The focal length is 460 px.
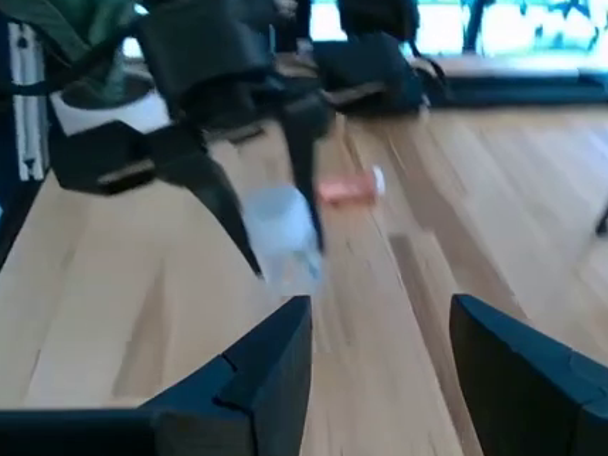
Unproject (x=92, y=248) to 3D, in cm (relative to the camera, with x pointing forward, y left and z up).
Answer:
(40.1, 17.6, -1.7)

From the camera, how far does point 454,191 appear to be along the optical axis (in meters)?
0.462

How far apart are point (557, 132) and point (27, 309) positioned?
1.935 feet

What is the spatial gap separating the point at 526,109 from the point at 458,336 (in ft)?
1.967

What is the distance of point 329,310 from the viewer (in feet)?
1.155

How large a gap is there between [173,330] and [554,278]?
1.023ft

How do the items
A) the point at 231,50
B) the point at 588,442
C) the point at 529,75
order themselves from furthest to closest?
the point at 529,75, the point at 231,50, the point at 588,442

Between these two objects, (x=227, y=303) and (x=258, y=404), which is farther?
(x=227, y=303)

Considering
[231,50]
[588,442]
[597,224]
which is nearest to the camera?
[588,442]

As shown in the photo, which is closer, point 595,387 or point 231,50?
point 595,387

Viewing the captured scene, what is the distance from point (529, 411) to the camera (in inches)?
2.65

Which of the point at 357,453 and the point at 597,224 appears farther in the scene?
the point at 597,224

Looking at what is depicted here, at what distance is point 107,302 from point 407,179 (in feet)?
0.996

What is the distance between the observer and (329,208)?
1.450 ft

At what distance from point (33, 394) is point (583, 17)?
3.798m

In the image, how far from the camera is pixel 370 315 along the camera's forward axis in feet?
1.143

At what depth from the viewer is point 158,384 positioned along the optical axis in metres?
0.308

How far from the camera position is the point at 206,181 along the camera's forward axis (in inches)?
9.37

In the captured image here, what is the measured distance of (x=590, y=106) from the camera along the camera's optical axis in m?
0.609

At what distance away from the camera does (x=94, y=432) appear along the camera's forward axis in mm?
36

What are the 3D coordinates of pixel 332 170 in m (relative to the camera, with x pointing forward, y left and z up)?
(0.488, -0.031, 0.061)

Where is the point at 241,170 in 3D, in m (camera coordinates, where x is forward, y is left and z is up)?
(0.486, 0.063, 0.060)

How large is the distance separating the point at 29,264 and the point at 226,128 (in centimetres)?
25.6
